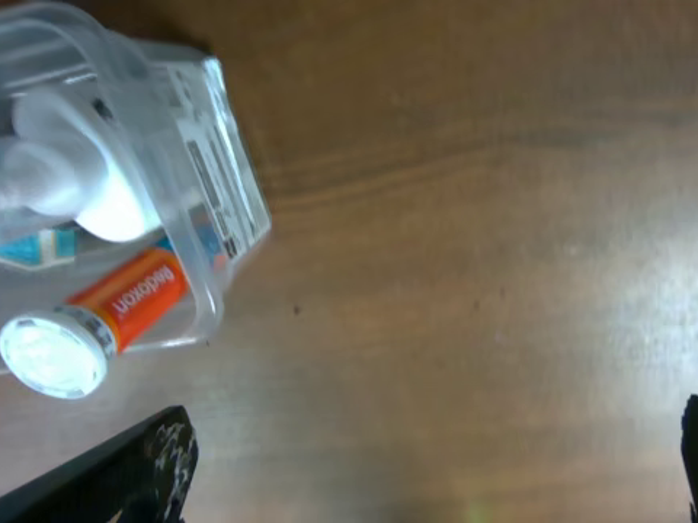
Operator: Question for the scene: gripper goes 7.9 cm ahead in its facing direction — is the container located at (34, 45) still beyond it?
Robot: Yep
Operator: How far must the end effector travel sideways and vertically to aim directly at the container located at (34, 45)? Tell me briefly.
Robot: 13.7 cm to the left and 7.2 cm up.
